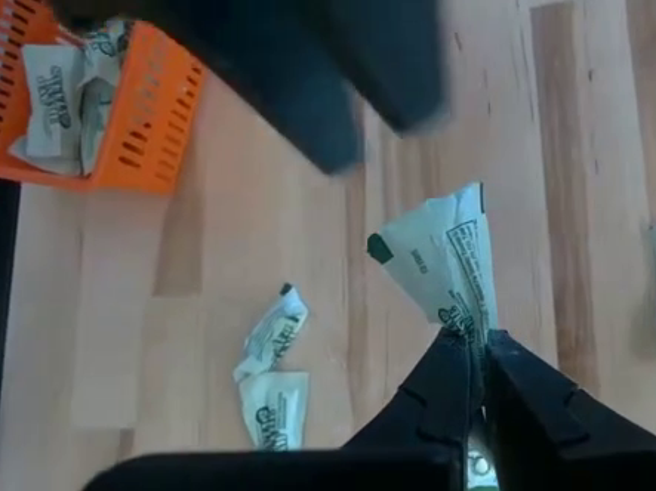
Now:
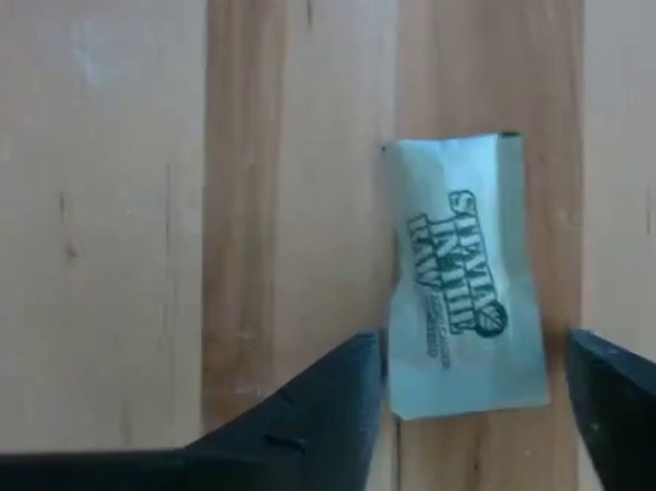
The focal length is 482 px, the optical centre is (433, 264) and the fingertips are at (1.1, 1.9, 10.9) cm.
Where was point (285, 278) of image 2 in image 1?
[598, 301]
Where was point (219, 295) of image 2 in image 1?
[564, 311]
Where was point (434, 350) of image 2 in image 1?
out of view
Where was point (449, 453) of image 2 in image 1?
out of view
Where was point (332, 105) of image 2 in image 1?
[616, 209]
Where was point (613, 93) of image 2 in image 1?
out of view
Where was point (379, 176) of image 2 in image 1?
[648, 243]
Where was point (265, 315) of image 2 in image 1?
[589, 321]
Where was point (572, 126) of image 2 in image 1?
out of view
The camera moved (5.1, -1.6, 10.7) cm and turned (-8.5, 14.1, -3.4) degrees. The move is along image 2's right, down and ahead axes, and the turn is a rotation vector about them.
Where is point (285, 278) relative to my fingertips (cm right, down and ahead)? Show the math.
Same point in image 1: (598, 301)
Lens distortion: small
Without the rotation = (598, 301) rotated by (8.5, -14.1, 3.4) degrees = (473, 235)
Disparity in x = 473 - 285 = 188 px
Pixels from centre = 473 - 433 = 40 px
Depth = (focal length · move right - pixels from centre · move ahead) / disparity = (482 · 5.1 - 40 · 10.7) / 188 = (2458.2 - 428) / 188 = 2030.2 / 188 = 10.8 cm
Right of the camera = (x - centre x) · depth / focal length = (285 - 433) · 10.8 / 482 = -3.3 cm
Down from the camera = (y - centre y) · depth / focal length = (278 - 264) · 10.8 / 482 = 0.3 cm
From the fingertips = (right, down, depth) - fingertips = (-3.3, 0.3, 10.8) - (1.1, 1.9, 10.9) = (-4.4, -1.6, -0.1) cm
Between the fingers? maybe
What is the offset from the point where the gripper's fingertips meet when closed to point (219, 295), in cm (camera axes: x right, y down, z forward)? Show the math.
Same point in image 1: (564, 311)
Lens distortion: small
Without the rotation = (564, 311) rotated by (8.5, -14.1, 3.4) degrees = (441, 243)
Disparity in x = 441 - 219 = 222 px
Pixels from centre = 441 - 433 = 8 px
Depth = (focal length · move right - pixels from centre · move ahead) / disparity = (482 · 5.1 - 8 · 10.7) / 222 = (2458.2 - 85.6) / 222 = 2372.6 / 222 = 10.7 cm
Right of the camera = (x - centre x) · depth / focal length = (219 - 433) · 10.7 / 482 = -4.8 cm
Down from the camera = (y - centre y) · depth / focal length = (295 - 264) · 10.7 / 482 = 0.7 cm
From the fingertips = (right, down, depth) - fingertips = (-4.8, 0.7, 10.7) - (1.1, 1.9, 10.9) = (-5.9, -1.2, -0.2) cm
Between the fingers? no
